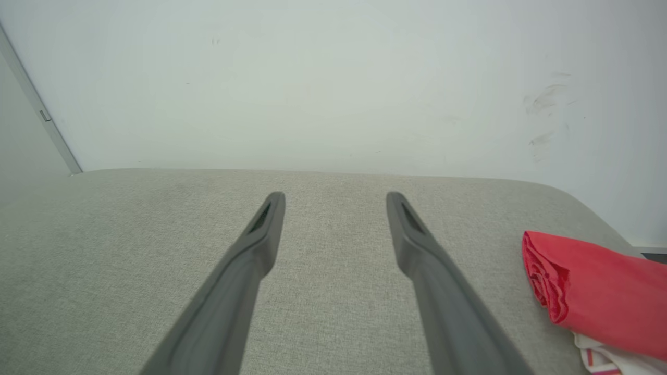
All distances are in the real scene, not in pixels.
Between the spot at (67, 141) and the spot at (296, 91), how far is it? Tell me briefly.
It comes to 86.7 cm.
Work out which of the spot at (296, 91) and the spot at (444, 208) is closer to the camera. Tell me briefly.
The spot at (444, 208), by the look of it.
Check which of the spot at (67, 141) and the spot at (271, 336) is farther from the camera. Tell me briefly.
The spot at (67, 141) is deeper.
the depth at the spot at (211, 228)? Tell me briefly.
Maybe 35.8 cm.
